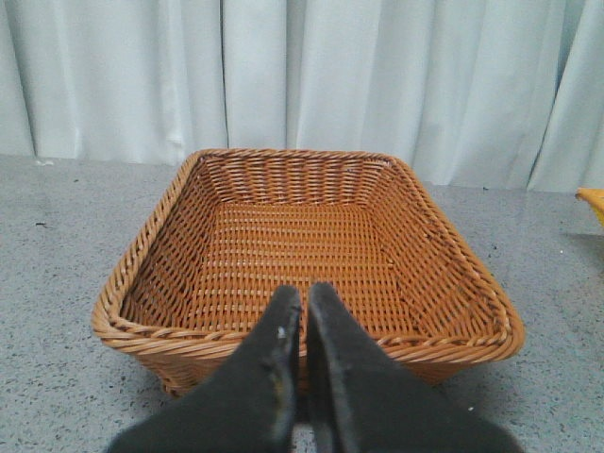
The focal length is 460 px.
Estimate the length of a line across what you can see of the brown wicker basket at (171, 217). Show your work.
Physical size ≈ 24.5 cm
Opposite edges: (110, 275), (478, 259)
Size in the image = √((478 − 110)² + (275 − 259)²) = 368 px
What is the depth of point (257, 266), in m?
0.406
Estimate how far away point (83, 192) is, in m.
0.561
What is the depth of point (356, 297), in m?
0.372
